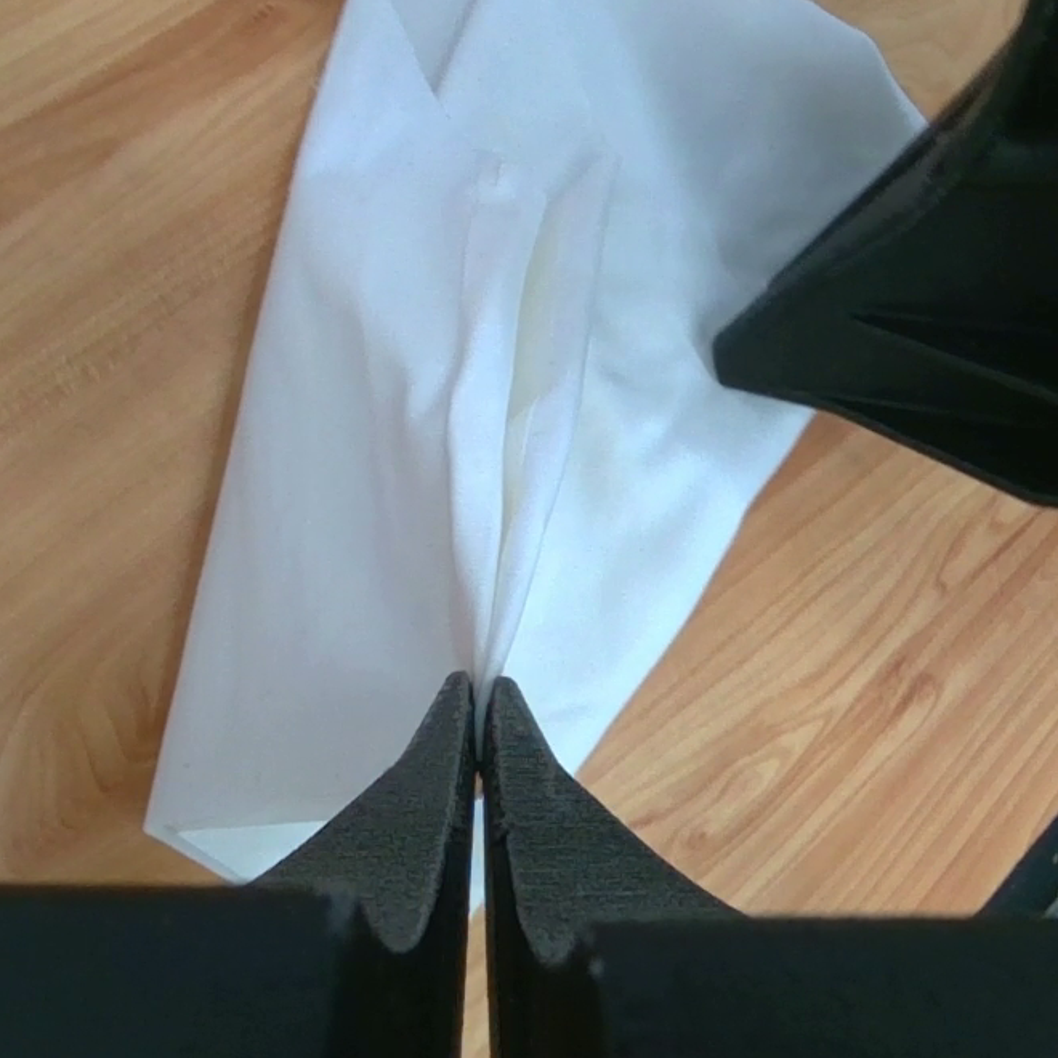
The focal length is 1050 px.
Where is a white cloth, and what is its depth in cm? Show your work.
Position in the image: (589, 149)
Edge pixels: (251, 355), (746, 508)
Size in pixels = √((746 - 251)² + (508 - 355)²) = 518 px
True size ≈ 11.2 cm
Depth = focal length × true size / size in pixels = 1050 × 11.2 / 518 = 22.7 cm
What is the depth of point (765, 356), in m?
0.213
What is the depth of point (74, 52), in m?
0.187
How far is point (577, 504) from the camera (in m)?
0.219
